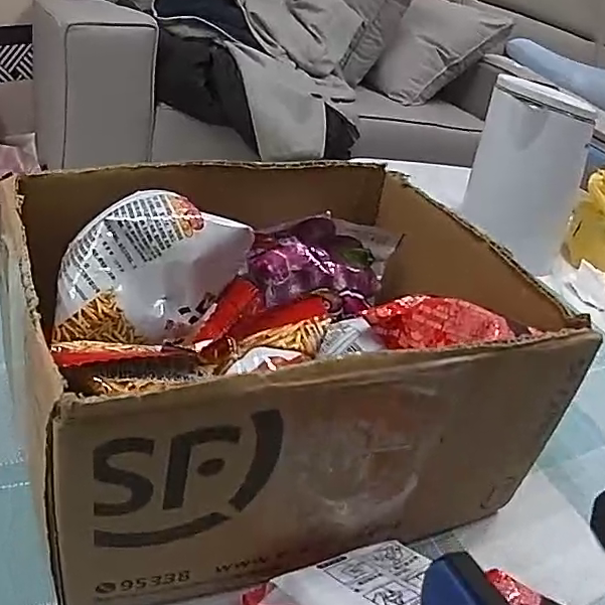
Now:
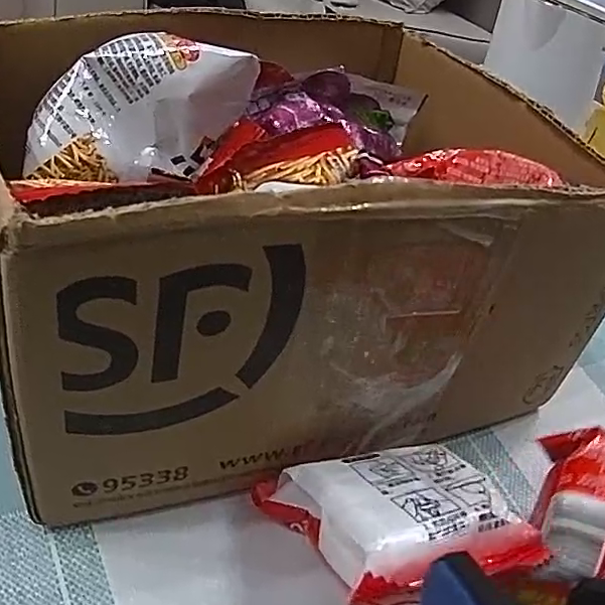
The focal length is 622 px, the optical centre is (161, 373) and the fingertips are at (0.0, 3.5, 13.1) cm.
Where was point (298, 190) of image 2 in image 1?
[279, 364]
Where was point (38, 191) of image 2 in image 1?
[75, 356]
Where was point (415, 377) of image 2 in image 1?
[379, 497]
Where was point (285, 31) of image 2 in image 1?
[280, 179]
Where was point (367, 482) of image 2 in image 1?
[342, 584]
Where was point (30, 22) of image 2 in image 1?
[57, 171]
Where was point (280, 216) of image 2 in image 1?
[262, 391]
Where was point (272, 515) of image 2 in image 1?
out of view
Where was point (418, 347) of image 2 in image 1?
[380, 474]
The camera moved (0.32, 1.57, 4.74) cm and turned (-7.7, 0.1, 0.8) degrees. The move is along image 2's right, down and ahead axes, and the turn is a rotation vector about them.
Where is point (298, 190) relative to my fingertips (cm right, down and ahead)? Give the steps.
In image 1: (279, 364)
Lens distortion: too large to triangulate
Depth ≈ 13.5 cm
Right of the camera ≈ 3.1 cm
Down from the camera ≈ -4.2 cm
From the fingertips = (right, down, depth) - fingertips = (3.1, -4.2, 13.5) - (0.0, 3.5, 13.1) = (3.1, -7.7, 0.4) cm
Between the fingers? no
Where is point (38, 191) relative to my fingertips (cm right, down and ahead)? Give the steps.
In image 1: (75, 356)
Lens distortion: too large to triangulate
Depth ≈ 16.3 cm
Right of the camera ≈ -3.4 cm
Down from the camera ≈ -5.0 cm
From the fingertips = (right, down, depth) - fingertips = (-3.4, -5.0, 16.3) - (0.0, 3.5, 13.1) = (-3.4, -8.5, 3.2) cm
Between the fingers? no
